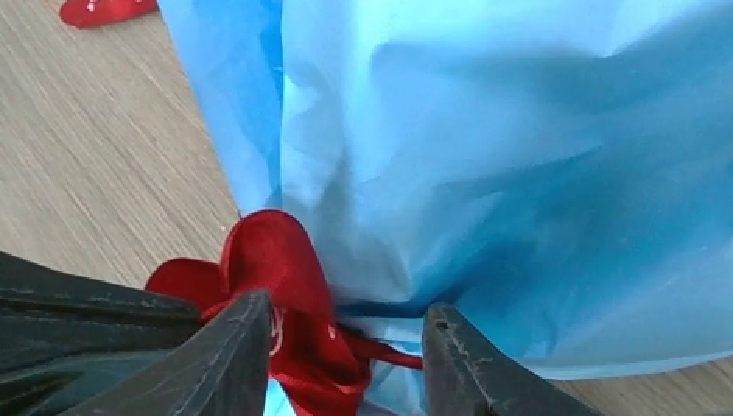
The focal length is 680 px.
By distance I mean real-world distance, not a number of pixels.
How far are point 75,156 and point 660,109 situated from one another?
0.30 meters

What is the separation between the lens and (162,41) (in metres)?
0.31

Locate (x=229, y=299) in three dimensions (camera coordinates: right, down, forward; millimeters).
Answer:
(-35, 24, 173)

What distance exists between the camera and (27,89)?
372 mm

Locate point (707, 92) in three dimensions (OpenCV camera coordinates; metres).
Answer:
(0.058, -0.020, 0.116)

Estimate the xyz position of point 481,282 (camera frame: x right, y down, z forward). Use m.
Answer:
(0.029, 0.019, 0.169)

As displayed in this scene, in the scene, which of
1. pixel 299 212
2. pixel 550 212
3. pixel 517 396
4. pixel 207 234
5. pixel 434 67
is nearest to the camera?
pixel 517 396

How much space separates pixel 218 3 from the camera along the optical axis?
185 mm

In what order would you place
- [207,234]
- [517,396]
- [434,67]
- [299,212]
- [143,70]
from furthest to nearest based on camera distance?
[143,70]
[207,234]
[299,212]
[434,67]
[517,396]

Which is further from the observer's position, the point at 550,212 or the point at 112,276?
the point at 112,276

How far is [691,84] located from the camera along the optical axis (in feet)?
0.38

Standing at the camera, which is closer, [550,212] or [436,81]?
[436,81]

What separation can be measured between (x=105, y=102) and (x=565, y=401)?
30.1 cm

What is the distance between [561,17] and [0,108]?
0.38m

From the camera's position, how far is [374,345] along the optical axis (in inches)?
7.08

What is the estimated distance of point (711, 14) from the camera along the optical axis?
10.1 cm

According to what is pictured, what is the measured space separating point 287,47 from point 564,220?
71mm

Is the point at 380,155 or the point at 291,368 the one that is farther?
the point at 291,368

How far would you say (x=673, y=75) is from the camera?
11.4 centimetres

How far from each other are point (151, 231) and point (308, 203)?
0.567ft

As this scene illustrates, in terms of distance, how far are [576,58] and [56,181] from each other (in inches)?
12.61

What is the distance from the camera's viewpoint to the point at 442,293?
170 millimetres

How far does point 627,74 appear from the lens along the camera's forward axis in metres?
0.11
